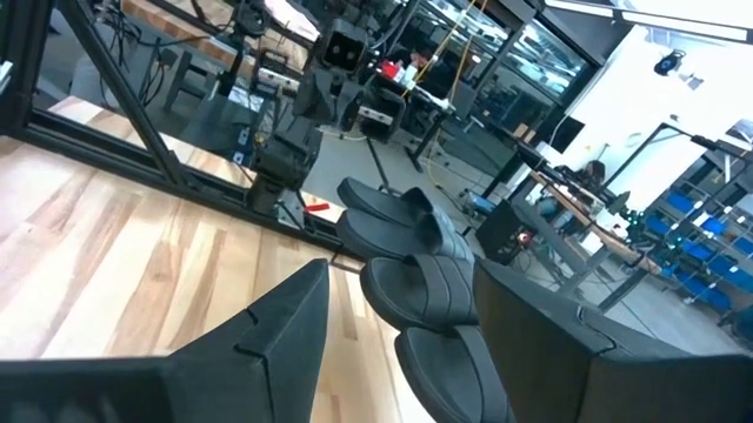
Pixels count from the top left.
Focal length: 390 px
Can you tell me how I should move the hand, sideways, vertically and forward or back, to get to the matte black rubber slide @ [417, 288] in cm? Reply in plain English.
Approximately 3.4 cm to the right, 17.1 cm down and 26.2 cm forward.
